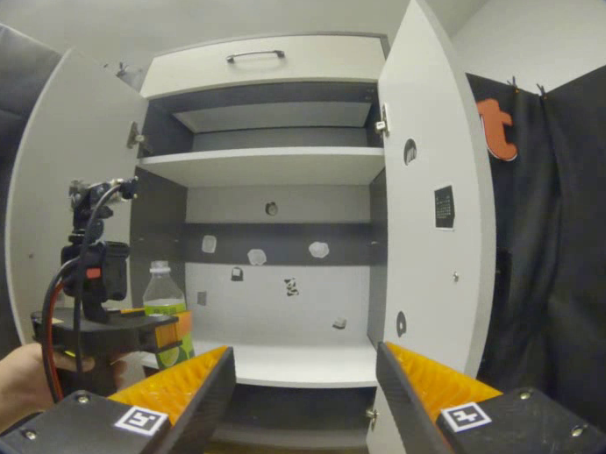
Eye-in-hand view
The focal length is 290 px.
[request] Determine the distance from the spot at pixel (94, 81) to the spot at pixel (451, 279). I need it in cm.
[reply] 56.4 cm
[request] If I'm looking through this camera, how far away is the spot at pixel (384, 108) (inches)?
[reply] 16.7 in
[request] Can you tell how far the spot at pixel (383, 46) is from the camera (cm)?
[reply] 46.4 cm
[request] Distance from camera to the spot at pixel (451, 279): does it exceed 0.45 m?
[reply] Nope
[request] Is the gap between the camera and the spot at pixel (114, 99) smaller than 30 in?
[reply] Yep
